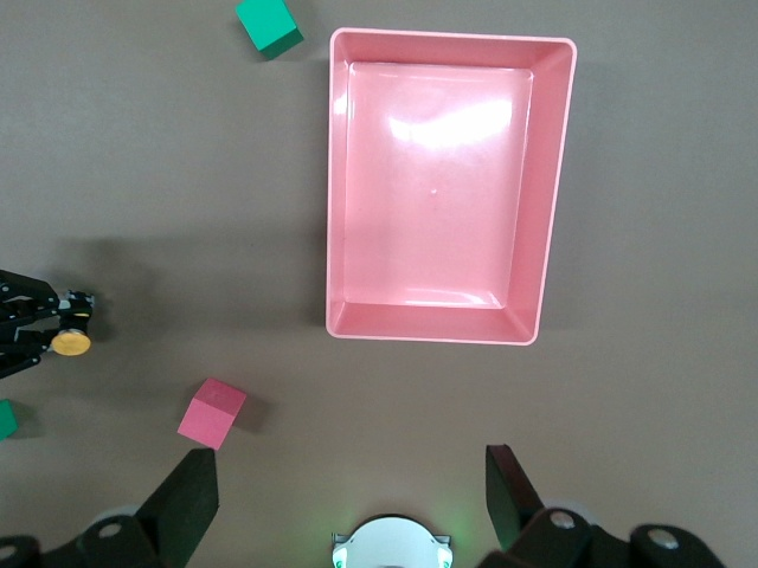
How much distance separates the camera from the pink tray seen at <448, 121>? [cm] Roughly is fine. About 55 cm
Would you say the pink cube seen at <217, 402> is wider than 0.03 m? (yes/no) Yes
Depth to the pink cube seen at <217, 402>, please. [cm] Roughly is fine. About 62 cm
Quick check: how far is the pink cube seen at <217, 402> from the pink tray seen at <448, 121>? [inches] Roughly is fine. About 19 in
